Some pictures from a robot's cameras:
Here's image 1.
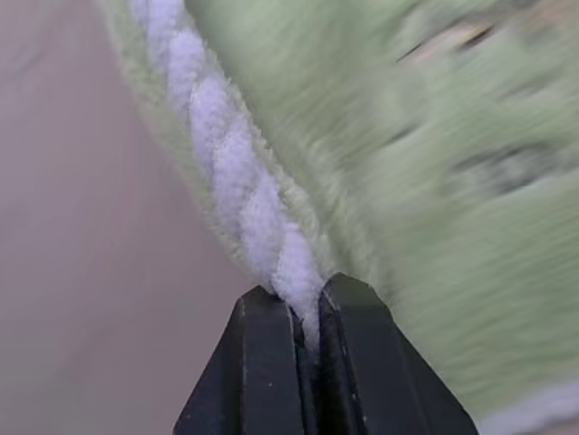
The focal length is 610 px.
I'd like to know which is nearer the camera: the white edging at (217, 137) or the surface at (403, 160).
The white edging at (217, 137).
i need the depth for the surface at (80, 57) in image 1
Approximately 4.9in.
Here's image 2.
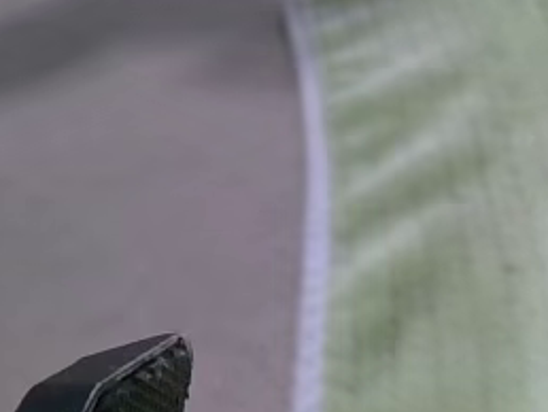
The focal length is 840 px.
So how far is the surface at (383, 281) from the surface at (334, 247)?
Approximately 1.0in.
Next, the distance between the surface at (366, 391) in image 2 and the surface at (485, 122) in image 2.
Approximately 4.9in.
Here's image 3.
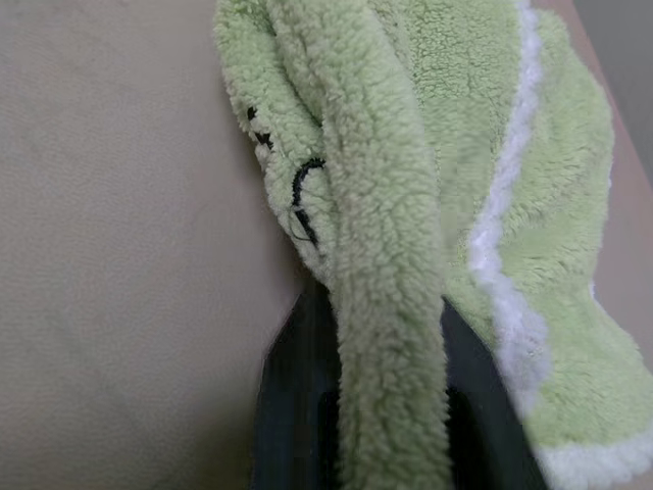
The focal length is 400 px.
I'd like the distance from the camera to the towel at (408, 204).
Approximately 2.3in.
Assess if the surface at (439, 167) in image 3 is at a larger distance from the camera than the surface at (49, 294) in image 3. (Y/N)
Y.
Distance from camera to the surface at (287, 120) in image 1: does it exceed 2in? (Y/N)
Y.
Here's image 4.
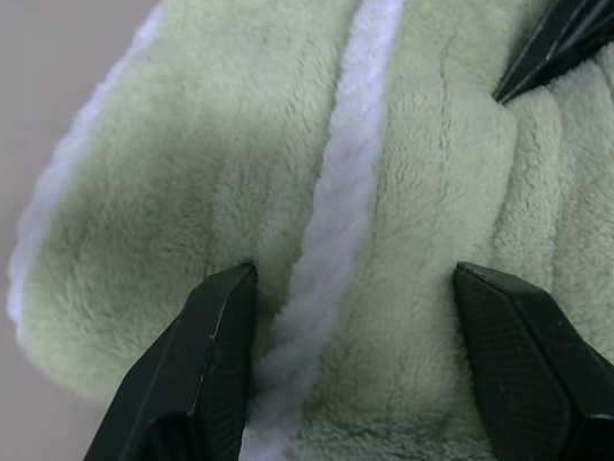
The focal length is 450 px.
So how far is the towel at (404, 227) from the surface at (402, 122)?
Approximately 0.9in.
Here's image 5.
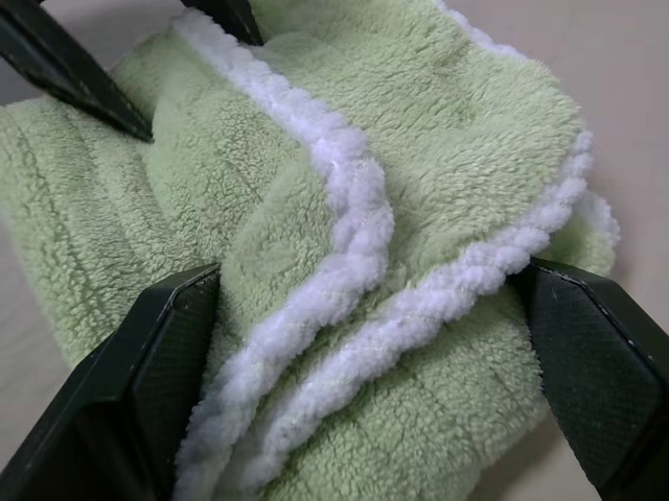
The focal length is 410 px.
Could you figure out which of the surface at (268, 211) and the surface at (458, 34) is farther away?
The surface at (458, 34).
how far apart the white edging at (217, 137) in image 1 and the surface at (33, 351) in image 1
Approximately 2.1in.
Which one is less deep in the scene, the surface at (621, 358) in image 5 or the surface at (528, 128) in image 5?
The surface at (621, 358) in image 5.
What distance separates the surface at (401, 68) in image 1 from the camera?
Approximately 5.0in.
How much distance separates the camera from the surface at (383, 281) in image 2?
Approximately 10.6in.
